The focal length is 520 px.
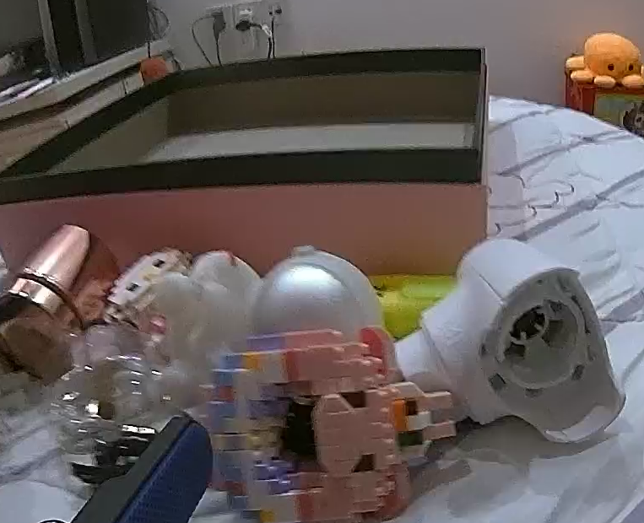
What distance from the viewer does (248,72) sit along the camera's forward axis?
0.412 metres

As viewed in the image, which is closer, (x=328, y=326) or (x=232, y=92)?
(x=328, y=326)

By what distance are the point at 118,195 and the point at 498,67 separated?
4.078 feet

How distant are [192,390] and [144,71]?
119.1cm

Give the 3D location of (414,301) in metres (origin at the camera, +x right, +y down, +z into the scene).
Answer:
(0.032, 0.014, 0.181)

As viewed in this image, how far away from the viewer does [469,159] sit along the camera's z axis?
0.175m

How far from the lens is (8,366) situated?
0.645 feet

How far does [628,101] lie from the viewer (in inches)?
39.25

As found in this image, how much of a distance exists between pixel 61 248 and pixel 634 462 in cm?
22.7

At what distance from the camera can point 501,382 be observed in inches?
5.23

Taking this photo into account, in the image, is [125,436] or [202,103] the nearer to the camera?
[125,436]

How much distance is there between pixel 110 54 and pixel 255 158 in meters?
1.208

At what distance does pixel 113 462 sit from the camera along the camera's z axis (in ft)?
0.457

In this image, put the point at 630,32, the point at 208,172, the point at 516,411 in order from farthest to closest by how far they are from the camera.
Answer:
the point at 630,32
the point at 208,172
the point at 516,411

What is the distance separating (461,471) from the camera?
0.415 feet

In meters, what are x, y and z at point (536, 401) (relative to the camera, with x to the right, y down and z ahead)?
(0.059, 0.040, 0.134)

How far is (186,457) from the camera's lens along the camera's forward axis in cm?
10.2

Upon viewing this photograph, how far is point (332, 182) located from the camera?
19.3 centimetres

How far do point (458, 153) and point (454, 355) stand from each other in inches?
3.08

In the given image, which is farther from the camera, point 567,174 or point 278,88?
point 278,88

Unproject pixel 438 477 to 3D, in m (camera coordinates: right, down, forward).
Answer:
(0.029, 0.057, 0.127)

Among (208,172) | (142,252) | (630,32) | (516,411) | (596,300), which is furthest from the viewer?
(630,32)

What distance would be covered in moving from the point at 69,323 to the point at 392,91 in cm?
29.1
